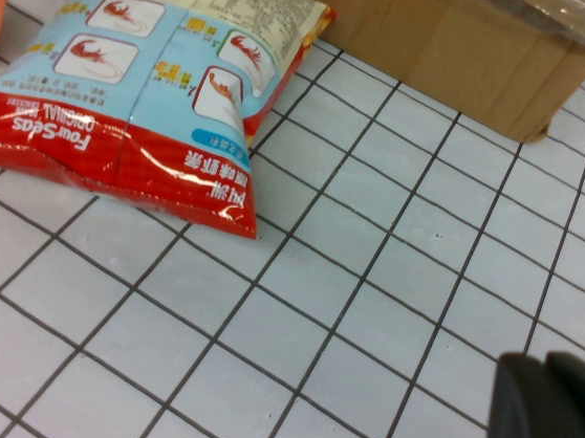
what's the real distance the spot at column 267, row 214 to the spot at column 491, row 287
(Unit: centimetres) 13.6
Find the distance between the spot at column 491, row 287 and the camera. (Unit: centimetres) 37.1
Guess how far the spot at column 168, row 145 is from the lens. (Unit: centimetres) 30.4
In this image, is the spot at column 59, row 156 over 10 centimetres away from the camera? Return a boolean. true
